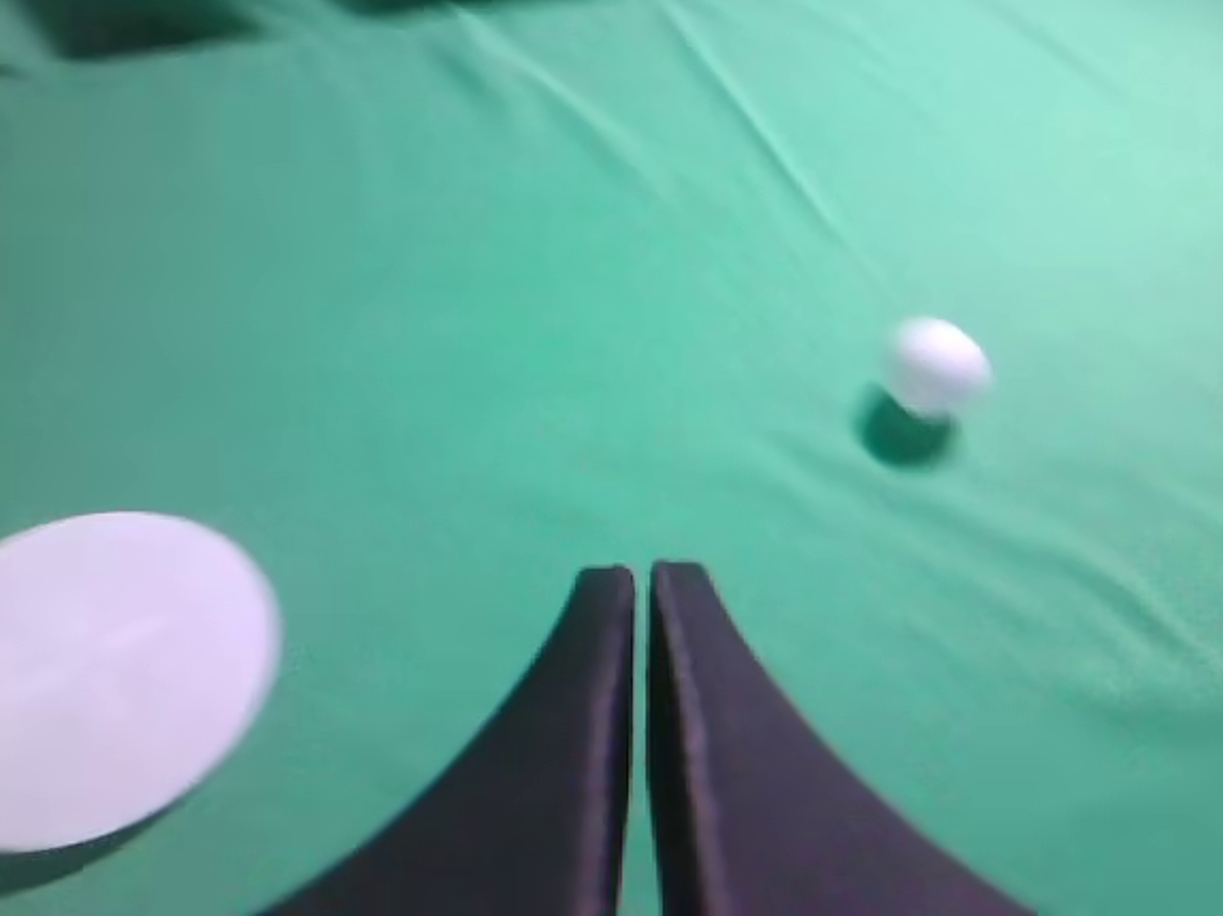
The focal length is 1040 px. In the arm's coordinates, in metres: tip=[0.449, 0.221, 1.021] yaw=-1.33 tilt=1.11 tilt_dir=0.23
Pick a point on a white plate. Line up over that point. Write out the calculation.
White plate: at (96, 669)
Spot straight below the gripper: below the picture
Error right in the picture ≈ -0.173 m
Error up in the picture ≈ 0.102 m
Picture right, in the arm's axes = (cos(yaw), sin(yaw)) = (cos(-1.33), sin(-1.33)) = (0.238, -0.971)
Picture up, in the arm's axes = (-sin(yaw), cos(yaw)) = (0.971, 0.238)
Move = error right × picture right + error up × picture up = -0.173 × (0.238, -0.971) + 0.102 × (0.971, 0.238) = (0.058, 0.192) m
Goal = tip + move = (0.449, 0.221) + (0.058, 0.192) = (0.507, 0.413) m
Length of the move = √(0.058² + 0.192²) = 0.201 m
Lined up to begin with (within 0.02 m)? 0.201 ≥ 0.02, so no
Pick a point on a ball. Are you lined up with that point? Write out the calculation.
Ball: at (934, 363)
Spot straight below the gripper: below the picture
Error right in the picture ≈ 0.120 m
Error up in the picture ≈ 0.225 m
Picture right, in the arm's axes = (cos(yaw), sin(yaw)) = (cos(-1.33), sin(-1.33)) = (0.238, -0.971)
Picture up, in the arm's axes = (-sin(yaw), cos(yaw)) = (0.971, 0.238)
Move = error right × picture right + error up × picture up = 0.120 × (0.238, -0.971) + 0.225 × (0.971, 0.238) = (0.247, -0.063) m
Goal = tip + move = (0.449, 0.221) + (0.247, -0.063) = (0.696, 0.158) m
Length of the move = √(0.247² + (-0.063)²) = 0.255 m
Lined up (within 0.02 m)? 0.255 ≥ 0.02, so no
